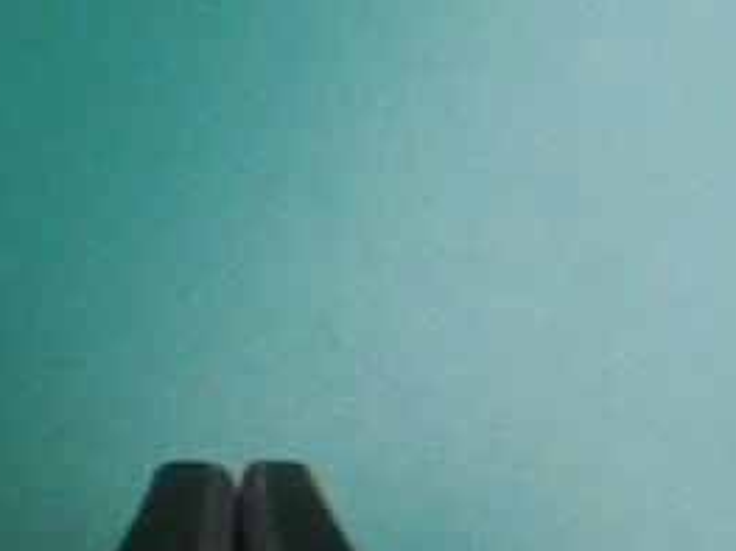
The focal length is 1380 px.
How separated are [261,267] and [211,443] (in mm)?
44

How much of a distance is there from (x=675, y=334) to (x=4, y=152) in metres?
0.169

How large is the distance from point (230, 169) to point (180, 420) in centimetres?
6.3

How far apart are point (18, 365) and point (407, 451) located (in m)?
0.096

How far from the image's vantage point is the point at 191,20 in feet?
1.148

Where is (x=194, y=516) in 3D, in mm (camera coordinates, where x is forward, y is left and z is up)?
(106, 13, -18)

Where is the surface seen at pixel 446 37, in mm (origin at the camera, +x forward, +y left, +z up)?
(347, -20, 60)

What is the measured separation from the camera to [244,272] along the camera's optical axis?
0.336 meters

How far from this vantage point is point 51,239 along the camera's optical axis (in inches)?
13.33

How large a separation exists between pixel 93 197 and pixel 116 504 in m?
0.076

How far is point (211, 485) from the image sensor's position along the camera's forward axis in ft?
0.370

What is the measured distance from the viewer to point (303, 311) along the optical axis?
33.4cm

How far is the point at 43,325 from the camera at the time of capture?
0.334m

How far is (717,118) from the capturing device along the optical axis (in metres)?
0.341

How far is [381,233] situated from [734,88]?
91mm

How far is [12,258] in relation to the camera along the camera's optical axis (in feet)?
1.108

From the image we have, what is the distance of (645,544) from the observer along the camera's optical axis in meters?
0.321

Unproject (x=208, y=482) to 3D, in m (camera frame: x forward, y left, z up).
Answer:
(0.114, 0.013, -0.017)
